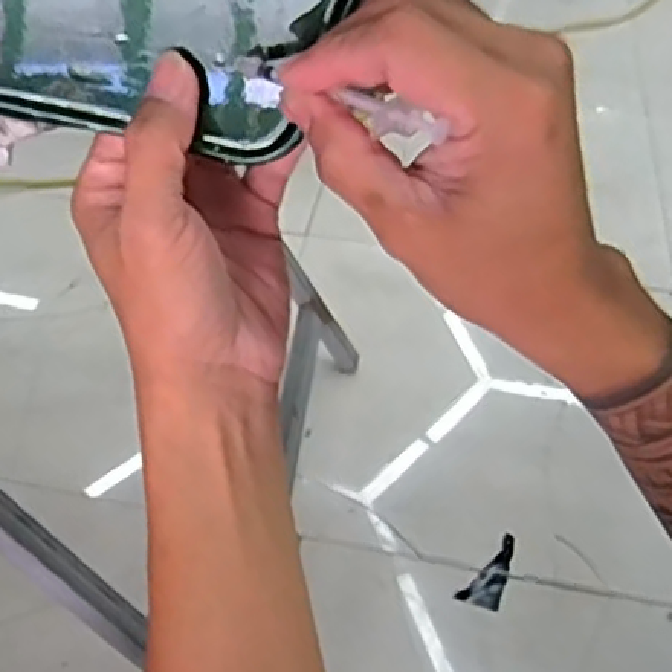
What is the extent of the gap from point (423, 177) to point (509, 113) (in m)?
0.033

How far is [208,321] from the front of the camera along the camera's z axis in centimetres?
30.0

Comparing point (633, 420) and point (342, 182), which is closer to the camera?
point (342, 182)

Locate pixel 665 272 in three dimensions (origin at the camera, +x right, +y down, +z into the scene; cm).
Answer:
(55.0, -10.3, 153.0)

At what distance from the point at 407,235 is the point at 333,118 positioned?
0.135 feet

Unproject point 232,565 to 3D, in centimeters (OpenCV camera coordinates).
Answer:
(-3.5, 7.8, 29.3)

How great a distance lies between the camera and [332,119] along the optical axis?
0.269 meters

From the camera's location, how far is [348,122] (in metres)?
0.268

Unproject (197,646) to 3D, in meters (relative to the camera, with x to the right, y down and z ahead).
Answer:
(-0.046, 0.104, 0.285)

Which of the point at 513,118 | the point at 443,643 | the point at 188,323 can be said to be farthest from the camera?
the point at 443,643

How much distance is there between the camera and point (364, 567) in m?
0.993

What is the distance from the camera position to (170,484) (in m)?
0.297

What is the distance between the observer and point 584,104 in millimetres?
2116

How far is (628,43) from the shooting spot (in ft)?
6.689

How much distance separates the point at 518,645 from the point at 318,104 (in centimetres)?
80.9

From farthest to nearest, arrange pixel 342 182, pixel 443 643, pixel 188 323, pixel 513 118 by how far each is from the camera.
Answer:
pixel 443 643, pixel 188 323, pixel 342 182, pixel 513 118

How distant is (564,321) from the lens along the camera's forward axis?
279 mm

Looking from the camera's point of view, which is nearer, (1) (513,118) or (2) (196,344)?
(1) (513,118)

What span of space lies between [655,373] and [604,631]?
0.751m

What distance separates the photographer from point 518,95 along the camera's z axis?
0.241m

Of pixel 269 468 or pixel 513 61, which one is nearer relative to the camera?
pixel 513 61

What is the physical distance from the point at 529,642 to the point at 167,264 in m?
0.791

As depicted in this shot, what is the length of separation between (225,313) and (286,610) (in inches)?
4.13
